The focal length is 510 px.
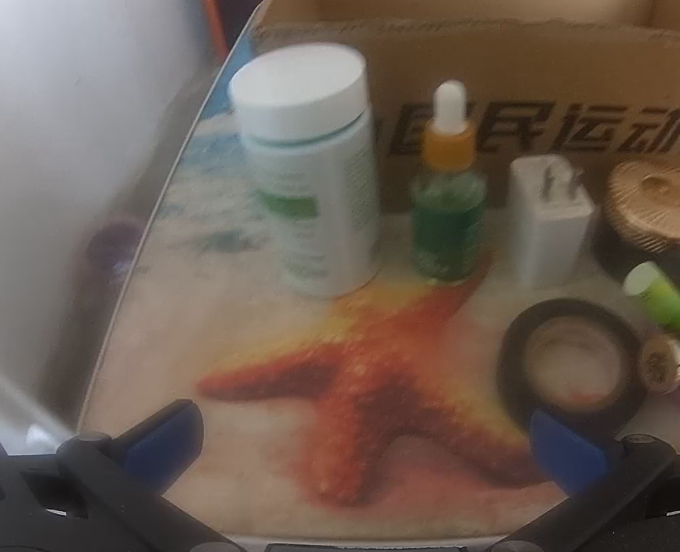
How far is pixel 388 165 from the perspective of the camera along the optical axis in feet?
0.792

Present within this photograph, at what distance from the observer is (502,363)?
0.190 m

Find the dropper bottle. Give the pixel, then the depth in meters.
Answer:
[449,200], 0.198 meters

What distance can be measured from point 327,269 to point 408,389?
0.204 ft

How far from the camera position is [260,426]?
0.657ft

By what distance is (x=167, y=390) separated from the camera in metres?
0.216

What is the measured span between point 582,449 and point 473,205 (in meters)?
0.122

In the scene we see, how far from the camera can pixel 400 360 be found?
0.696ft

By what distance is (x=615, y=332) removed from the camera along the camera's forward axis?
18.8 centimetres

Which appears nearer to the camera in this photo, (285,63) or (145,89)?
(285,63)

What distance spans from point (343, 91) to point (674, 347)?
142 millimetres

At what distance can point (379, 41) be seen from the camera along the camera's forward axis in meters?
0.191

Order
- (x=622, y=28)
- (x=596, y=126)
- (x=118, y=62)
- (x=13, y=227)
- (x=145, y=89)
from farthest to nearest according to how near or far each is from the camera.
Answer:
(x=145, y=89)
(x=118, y=62)
(x=13, y=227)
(x=596, y=126)
(x=622, y=28)

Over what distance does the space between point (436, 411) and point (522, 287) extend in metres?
0.076

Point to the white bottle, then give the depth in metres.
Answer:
(314, 178), 0.184 metres

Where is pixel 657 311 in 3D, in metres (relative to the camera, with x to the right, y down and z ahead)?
(0.120, 0.013, 0.168)

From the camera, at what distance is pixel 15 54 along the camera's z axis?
68.9cm

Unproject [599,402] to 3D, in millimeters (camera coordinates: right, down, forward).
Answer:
(100, 49, 176)

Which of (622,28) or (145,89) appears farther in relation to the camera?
(145,89)
